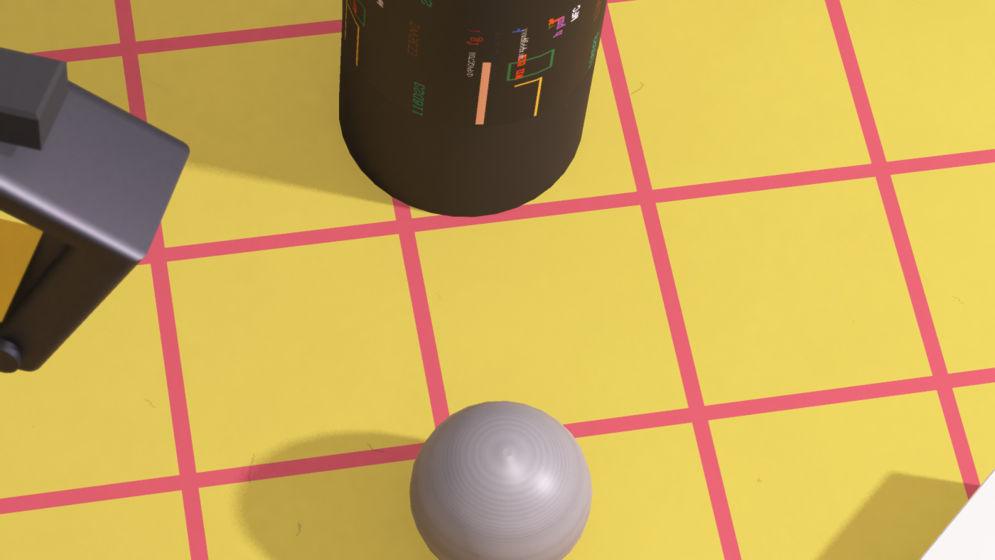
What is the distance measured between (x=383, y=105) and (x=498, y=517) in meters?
0.105

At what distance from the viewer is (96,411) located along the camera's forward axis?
0.619m

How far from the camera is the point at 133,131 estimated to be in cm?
31.9

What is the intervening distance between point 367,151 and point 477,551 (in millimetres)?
114

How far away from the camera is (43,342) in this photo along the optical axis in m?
0.326

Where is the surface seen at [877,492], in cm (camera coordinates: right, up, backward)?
(8.7, -4.8, -62.4)

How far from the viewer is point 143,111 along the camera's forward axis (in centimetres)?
65.9

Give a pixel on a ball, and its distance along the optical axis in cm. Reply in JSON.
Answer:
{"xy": [500, 485], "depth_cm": 57.5}

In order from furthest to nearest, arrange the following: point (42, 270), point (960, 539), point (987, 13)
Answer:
point (987, 13) → point (960, 539) → point (42, 270)

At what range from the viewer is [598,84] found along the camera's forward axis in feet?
2.207

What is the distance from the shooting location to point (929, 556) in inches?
23.36

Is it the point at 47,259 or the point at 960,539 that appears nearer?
the point at 47,259

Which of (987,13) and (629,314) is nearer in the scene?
(629,314)

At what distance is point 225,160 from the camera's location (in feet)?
2.146

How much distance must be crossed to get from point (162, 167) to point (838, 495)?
33.2 centimetres

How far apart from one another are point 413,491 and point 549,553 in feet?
0.106

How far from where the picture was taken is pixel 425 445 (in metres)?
0.591

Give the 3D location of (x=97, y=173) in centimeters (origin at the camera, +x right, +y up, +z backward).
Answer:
(-4.6, 1.2, -31.3)
